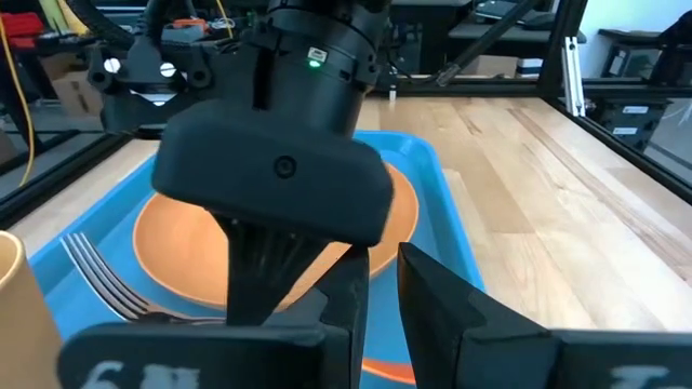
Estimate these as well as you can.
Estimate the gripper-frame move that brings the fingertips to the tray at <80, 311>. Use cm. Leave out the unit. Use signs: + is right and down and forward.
(-21.4, +11.5, +12.0)
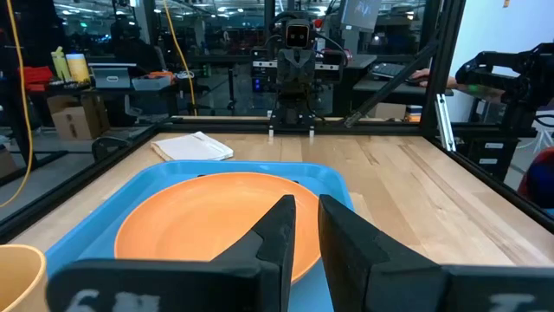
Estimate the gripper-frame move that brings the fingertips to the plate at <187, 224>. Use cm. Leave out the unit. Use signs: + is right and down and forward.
(-13.8, +16.1, +23.6)
